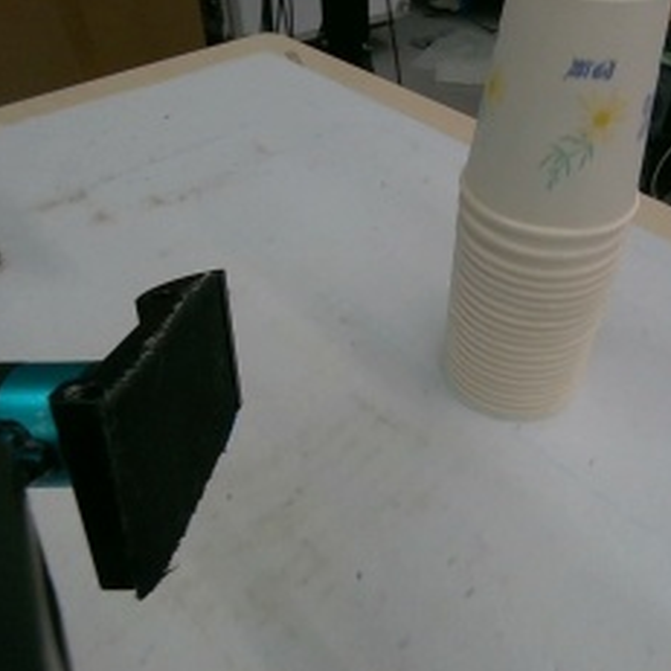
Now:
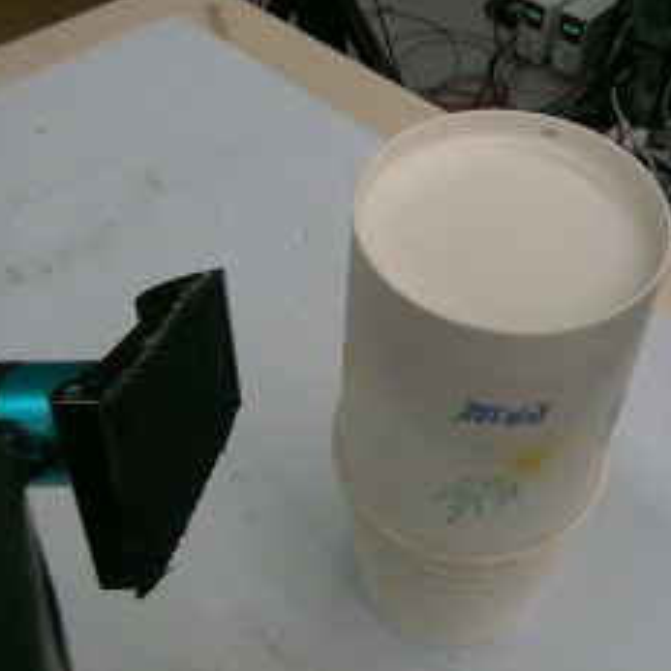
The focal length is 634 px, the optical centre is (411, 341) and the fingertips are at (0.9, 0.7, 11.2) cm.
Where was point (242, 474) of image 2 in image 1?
[348, 319]
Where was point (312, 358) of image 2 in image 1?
[395, 255]
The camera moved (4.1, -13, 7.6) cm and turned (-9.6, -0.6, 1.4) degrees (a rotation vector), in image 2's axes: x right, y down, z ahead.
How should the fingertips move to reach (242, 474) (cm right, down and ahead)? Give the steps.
Same point in image 1: (348, 319)
Lens distortion: small
Corrected for the turn = (348, 319) rotated by (9.6, 0.6, -1.4) degrees = (352, 213)
Shift in y = 213 - 474 = -261 px
Pixels from centre = 213 - 341 = -128 px
Depth = (focal length * move down - pixels from centre * move ahead) / shift = (634 * (-13) - (-128) * 7.6) / (-261) = (-8242 - (-972.8)) / (-261) = -7269.2 / (-261) = 27.9 cm
Right of the camera = (x - centre x) * depth / focal length = (242 - 411) * 27.9 / 634 = -7.4 cm
Down from the camera = (y - centre y) * depth / focal length = (474 - 341) * 27.9 / 634 = 5.9 cm
Offset = (right, down, depth) - fingertips = (-7.4, 5.9, 27.9) - (0.9, 0.7, 11.2) = (-8.3, 5.2, 16.7) cm
Between the fingers? no
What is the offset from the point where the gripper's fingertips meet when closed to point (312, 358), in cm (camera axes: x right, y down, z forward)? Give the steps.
Same point in image 1: (395, 255)
Lens distortion: small
Corrected for the turn = (395, 255) rotated by (9.6, 0.6, -1.4) degrees = (398, 144)
Shift in y = 144 - 358 = -214 px
Pixels from centre = 144 - 341 = -197 px
Depth = (focal length * move down - pixels from centre * move ahead) / shift = (634 * (-13) - (-197) * 7.6) / (-214) = (-8242 - (-1497.2)) / (-214) = -6744.8 / (-214) = 31.5 cm
Right of the camera = (x - centre x) * depth / focal length = (312 - 411) * 31.5 / 634 = -4.9 cm
Down from the camera = (y - centre y) * depth / focal length = (358 - 341) * 31.5 / 634 = 0.8 cm
Offset = (right, down, depth) - fingertips = (-4.9, 0.8, 31.5) - (0.9, 0.7, 11.2) = (-5.8, 0.1, 20.3) cm
Between the fingers? no
